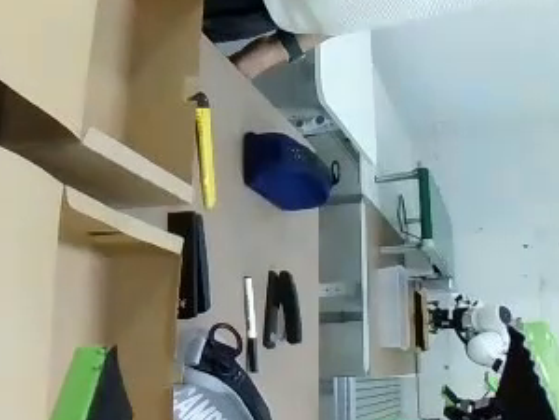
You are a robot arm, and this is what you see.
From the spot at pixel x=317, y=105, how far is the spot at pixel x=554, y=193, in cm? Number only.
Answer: 232.2
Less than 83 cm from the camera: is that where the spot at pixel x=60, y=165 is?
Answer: Yes.
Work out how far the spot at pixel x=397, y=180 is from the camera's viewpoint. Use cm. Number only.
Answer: 236.5
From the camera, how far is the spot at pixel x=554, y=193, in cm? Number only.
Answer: 349.4
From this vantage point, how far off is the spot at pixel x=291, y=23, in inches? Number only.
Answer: 38.6
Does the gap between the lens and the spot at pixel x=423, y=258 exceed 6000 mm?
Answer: No.
